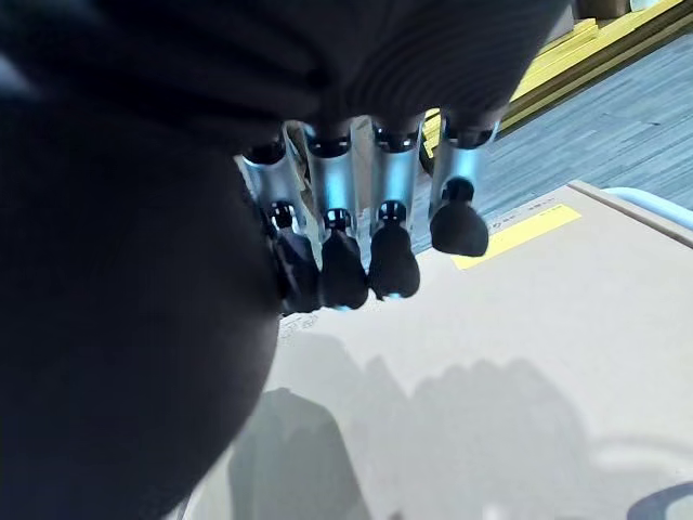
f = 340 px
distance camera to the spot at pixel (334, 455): 258 millimeters
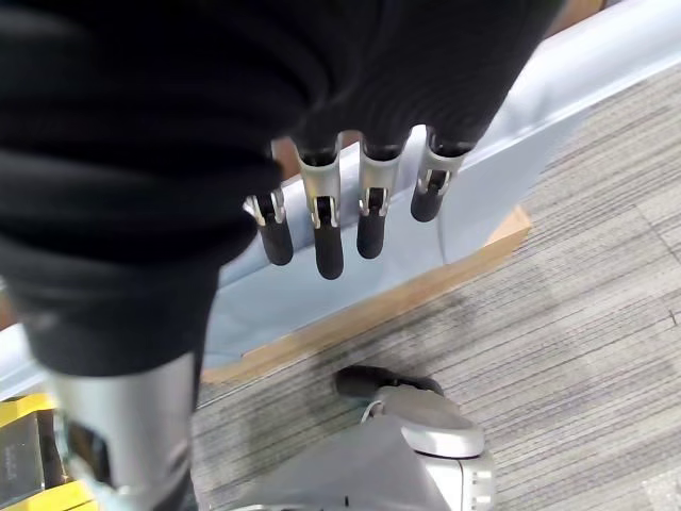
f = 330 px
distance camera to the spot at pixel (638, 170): 550 millimeters
